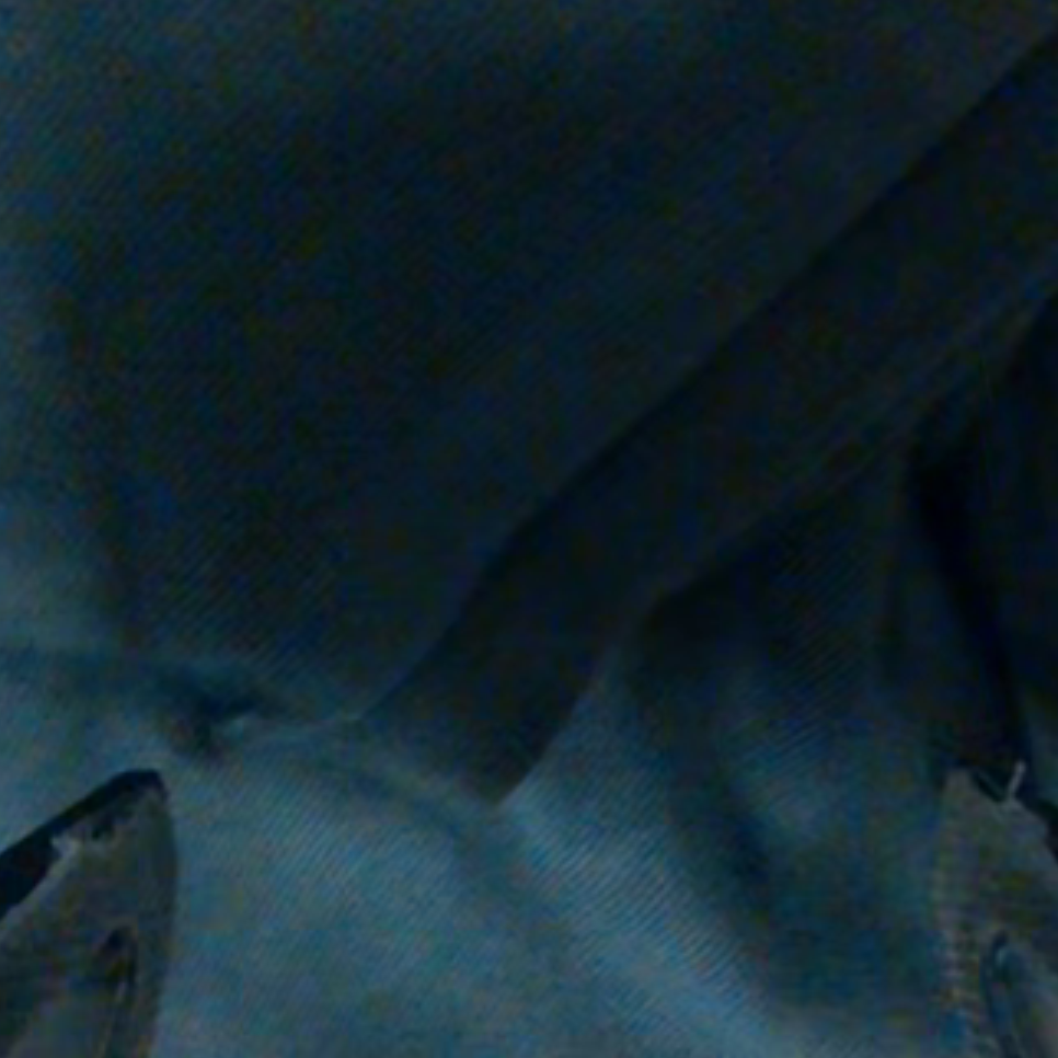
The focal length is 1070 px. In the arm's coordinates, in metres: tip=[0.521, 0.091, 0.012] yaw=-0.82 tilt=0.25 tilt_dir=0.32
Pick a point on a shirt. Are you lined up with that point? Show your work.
Shirt: pixel (593, 537)
Spot straight below the gripper: (530, 764)
Offset right in the image: about 0.006 m
Offset up in the image: about 0.025 m
Image right, in the arm's axes = (cos(yaw), sin(yaw)) = (cos(-0.82), sin(-0.82)) = (0.682, -0.731)
Image up, in the arm's axes = (-sin(yaw), cos(yaw)) = (0.731, 0.682)
Move = offset right * image right + offset up * image up = 0.006 * (0.682, -0.731) + 0.025 * (0.731, 0.682) = (0.022, 0.013) m
Target = tip + move = (0.521, 0.091) + (0.022, 0.013) = (0.543, 0.104) m
Length of the move = sqrt(0.022^2 + 0.013^2) = 0.026 m
Lined up (within 0.02 m)? 0.026 >= 0.02, so no
